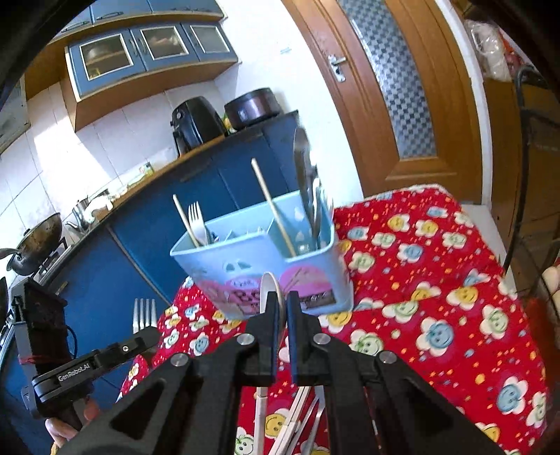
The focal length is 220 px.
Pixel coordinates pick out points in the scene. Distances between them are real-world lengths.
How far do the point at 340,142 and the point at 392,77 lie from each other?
0.561 meters

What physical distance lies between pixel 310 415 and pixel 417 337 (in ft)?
0.412

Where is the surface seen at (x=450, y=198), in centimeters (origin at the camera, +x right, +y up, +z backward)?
(30.9, 8.1, -29.5)

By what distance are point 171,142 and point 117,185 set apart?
425 millimetres

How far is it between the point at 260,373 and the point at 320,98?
1.402m

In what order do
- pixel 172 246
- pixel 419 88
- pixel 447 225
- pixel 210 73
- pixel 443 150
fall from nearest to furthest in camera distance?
pixel 447 225
pixel 172 246
pixel 419 88
pixel 443 150
pixel 210 73

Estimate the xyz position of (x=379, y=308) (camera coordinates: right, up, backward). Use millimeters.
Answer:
(107, -70, -207)

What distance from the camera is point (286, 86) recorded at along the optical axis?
43.63 inches

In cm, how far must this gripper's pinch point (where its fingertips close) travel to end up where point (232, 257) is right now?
9.4

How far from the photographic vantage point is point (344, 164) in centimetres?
132.2

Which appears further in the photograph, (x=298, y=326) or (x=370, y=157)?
(x=370, y=157)

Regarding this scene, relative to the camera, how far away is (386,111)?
934 mm

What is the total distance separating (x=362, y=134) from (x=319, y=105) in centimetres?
32.5

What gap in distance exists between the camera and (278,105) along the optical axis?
44.01 inches

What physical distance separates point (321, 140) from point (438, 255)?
125.8 centimetres

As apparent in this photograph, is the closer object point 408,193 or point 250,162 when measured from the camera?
point 408,193

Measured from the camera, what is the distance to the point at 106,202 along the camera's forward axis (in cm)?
44.5

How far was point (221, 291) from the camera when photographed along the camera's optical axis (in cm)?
25.0

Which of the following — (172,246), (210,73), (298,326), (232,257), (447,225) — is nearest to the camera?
(298,326)

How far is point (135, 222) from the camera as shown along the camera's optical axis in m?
0.542

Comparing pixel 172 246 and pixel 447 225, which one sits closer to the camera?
pixel 447 225

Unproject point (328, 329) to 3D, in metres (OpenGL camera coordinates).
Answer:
(0.052, -0.095, -0.218)

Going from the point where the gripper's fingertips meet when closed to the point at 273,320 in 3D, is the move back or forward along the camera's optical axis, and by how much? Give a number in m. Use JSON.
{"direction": "back", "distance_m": 0.036}

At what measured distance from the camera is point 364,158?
3.904ft

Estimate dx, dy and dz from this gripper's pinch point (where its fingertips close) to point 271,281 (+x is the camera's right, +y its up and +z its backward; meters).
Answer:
(-0.008, 0.011, -0.014)

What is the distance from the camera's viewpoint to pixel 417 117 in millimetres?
867

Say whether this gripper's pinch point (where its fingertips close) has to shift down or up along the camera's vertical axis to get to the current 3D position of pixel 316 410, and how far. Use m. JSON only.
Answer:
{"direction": "down", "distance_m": 0.119}
